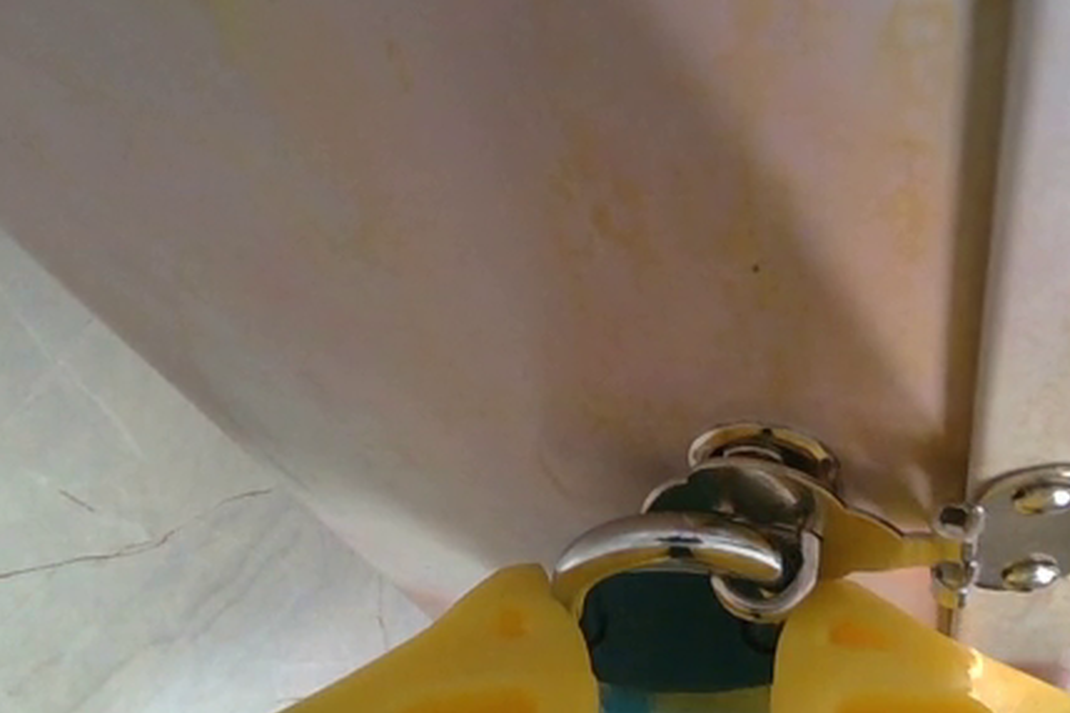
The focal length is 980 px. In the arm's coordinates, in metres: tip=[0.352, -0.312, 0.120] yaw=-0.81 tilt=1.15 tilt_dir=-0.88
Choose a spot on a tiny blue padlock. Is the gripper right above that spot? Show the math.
Tiny blue padlock: pixel (684, 689)
Spot straight below the gripper: (4, 395)
Error right in the picture ≈ -0.006 m (measured in the arm's xy plane; from this camera angle, the point appears right of the landing spot)
Error up in the picture ≈ 0.001 m
Picture right, in the arm's axes = (cos(yaw), sin(yaw)) = (cos(-0.81), sin(-0.81)) = (0.689, -0.724)
Picture up, in the arm's axes = (-sin(yaw), cos(yaw)) = (0.724, 0.689)
Move = error right × picture right + error up × picture up = -0.006 × (0.689, -0.724) + 0.001 × (0.724, 0.689) = (-0.003, 0.005) m
New position = tip + move = (0.352, -0.312) + (-0.003, 0.005) = (0.349, -0.307) m
Length of the move = √((-0.003)² + 0.005²) = 0.006 m
Lined up (within 0.02 m)? 0.006 < 0.02, so yes
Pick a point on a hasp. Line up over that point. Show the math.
Hasp: pixel (1033, 519)
Spot straight below the gripper: (4, 395)
Error right in the picture ≈ 0.004 m
Error up in the picture ≈ 0.023 m (measured in the arm's xy plane; from this camera angle, the point appears below the landing spot)
Picture right, in the arm's axes = (cos(yaw), sin(yaw)) = (cos(-0.81), sin(-0.81)) = (0.689, -0.724)
Picture up, in the arm's axes = (-sin(yaw), cos(yaw)) = (0.724, 0.689)
Move = error right × picture right + error up × picture up = 0.004 × (0.689, -0.724) + 0.023 × (0.724, 0.689) = (0.019, 0.013) m
New position = tip + move = (0.352, -0.312) + (0.019, 0.013) = (0.371, -0.299) m
Length of the move = √(0.019² + 0.013²) = 0.023 m
Already lined up (within 0.02 m)? 0.023 ≥ 0.02, so no
